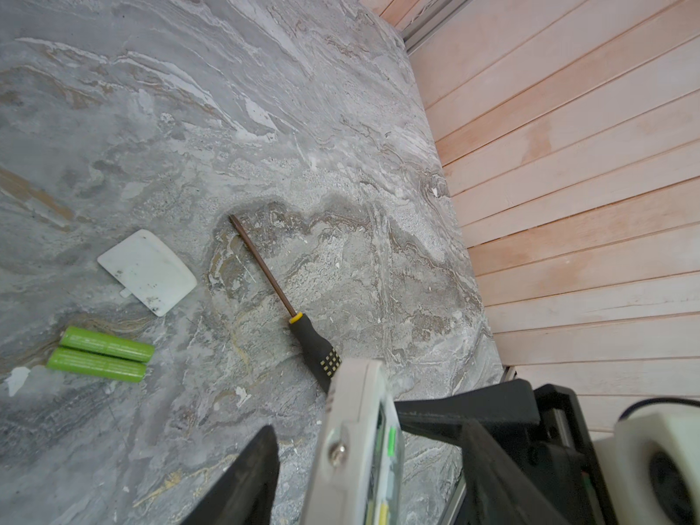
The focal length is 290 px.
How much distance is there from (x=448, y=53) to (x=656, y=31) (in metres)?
0.327

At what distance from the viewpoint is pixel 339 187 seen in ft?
1.193

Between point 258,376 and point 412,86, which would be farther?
point 412,86

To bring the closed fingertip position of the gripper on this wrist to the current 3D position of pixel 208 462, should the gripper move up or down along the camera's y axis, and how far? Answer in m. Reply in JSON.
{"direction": "down", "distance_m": 0.075}

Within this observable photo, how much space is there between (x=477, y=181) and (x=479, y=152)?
2.20 inches

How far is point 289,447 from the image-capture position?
247mm

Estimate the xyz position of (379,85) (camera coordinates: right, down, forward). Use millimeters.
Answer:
(50, -273, 490)

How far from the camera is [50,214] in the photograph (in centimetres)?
18.2

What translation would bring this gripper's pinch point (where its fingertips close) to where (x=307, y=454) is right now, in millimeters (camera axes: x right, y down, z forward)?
(-42, 104, 164)

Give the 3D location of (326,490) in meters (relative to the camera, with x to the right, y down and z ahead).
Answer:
(-0.006, 0.052, 0.070)

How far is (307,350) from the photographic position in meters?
0.265

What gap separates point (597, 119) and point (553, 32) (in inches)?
6.36

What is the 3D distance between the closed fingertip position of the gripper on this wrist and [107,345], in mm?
167

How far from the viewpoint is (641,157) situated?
0.462 meters

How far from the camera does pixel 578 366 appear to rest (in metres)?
0.579

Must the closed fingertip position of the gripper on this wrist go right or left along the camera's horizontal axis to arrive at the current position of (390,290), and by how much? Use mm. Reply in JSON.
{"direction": "right", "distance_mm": 49}

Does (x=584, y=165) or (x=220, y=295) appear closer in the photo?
(x=220, y=295)

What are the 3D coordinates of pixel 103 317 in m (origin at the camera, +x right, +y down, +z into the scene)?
(-0.148, 0.031, 0.187)

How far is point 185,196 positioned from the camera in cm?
23.7

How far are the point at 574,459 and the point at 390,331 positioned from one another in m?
0.252

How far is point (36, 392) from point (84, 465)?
0.045m

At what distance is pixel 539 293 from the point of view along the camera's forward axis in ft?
1.955

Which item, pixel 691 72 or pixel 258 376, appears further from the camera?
pixel 691 72

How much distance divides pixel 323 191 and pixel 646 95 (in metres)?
0.543

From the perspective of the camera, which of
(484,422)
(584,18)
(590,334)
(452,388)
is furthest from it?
(590,334)

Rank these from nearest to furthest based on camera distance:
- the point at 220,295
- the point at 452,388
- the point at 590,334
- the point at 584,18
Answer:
the point at 220,295
the point at 452,388
the point at 584,18
the point at 590,334

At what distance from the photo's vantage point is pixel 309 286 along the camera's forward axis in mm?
299
